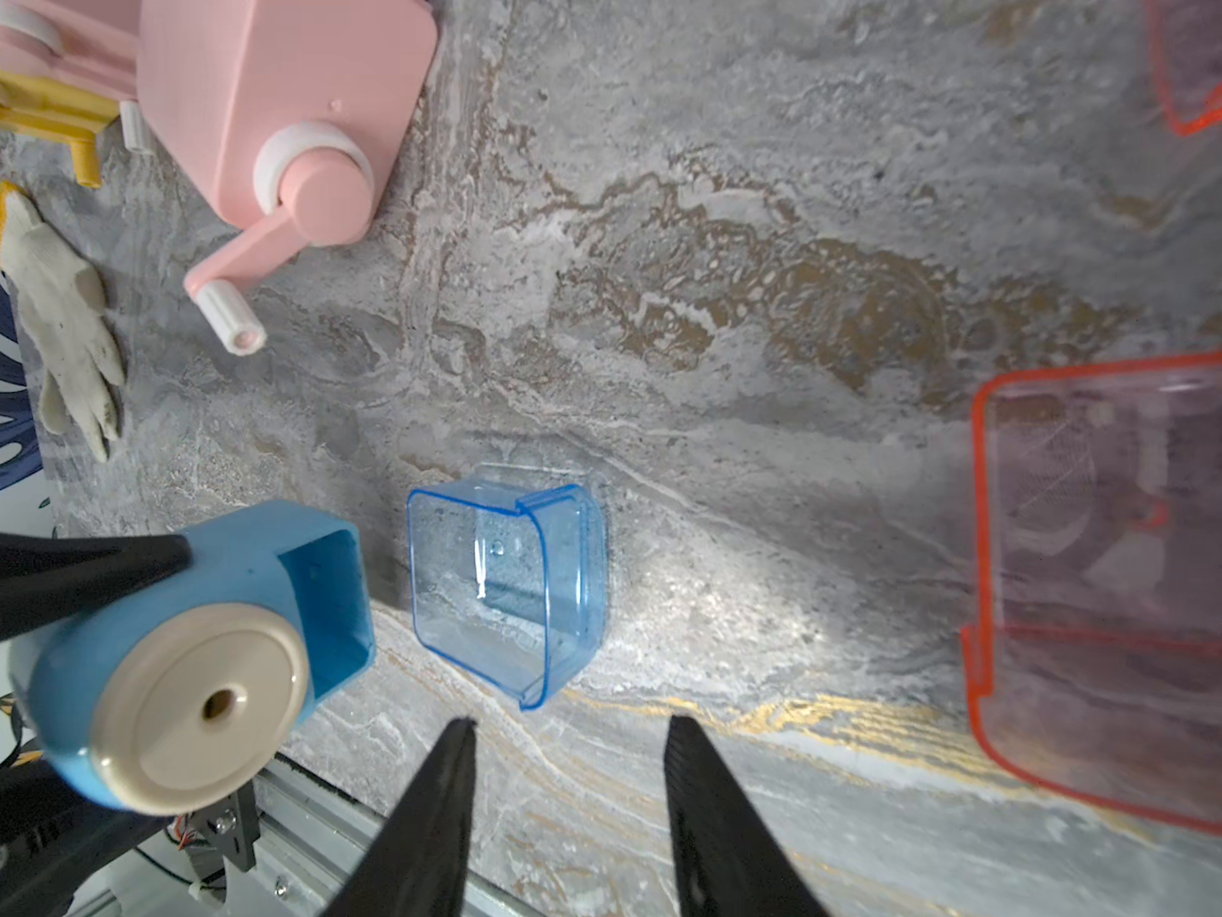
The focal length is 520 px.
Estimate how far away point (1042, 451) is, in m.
0.099
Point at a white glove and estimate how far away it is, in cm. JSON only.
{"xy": [55, 287], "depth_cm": 36.9}
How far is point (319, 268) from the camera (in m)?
0.214
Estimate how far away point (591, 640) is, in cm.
16.3
